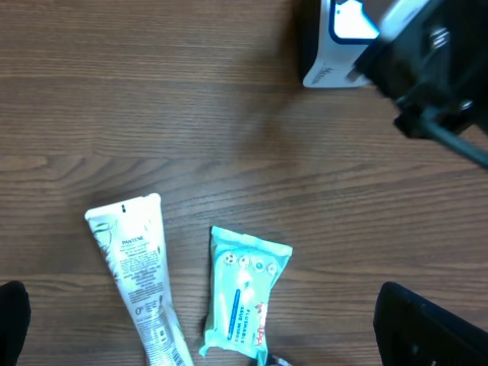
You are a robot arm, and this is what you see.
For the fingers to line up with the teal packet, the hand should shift 5.7 centimetres right.
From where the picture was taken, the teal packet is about 34.5 centimetres away.
